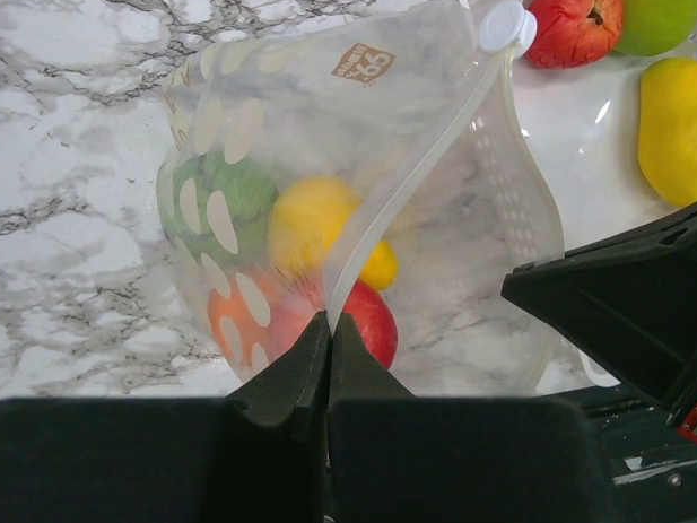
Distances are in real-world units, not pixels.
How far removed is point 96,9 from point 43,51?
50mm

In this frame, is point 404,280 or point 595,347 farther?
point 404,280

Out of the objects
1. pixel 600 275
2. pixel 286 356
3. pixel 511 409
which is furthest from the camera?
pixel 600 275

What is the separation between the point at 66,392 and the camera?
35.9cm

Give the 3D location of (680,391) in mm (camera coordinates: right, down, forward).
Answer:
(120, 47, 155)

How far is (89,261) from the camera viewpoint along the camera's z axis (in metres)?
0.350

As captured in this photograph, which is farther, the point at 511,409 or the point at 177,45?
the point at 177,45

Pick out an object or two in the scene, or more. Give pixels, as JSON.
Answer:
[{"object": "zipper", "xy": [380, 215]}]

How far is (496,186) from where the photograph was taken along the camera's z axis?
37.2cm

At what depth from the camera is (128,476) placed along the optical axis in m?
0.030

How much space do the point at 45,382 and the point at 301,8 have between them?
0.360 m

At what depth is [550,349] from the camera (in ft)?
1.282

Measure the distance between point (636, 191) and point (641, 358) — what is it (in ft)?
0.880

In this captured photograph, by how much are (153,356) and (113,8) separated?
26.9cm

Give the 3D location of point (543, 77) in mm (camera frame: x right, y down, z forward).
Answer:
(162, -152, 362)

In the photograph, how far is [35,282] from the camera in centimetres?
34.8

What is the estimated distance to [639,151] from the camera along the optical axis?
367 millimetres

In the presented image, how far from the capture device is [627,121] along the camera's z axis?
1.218 feet
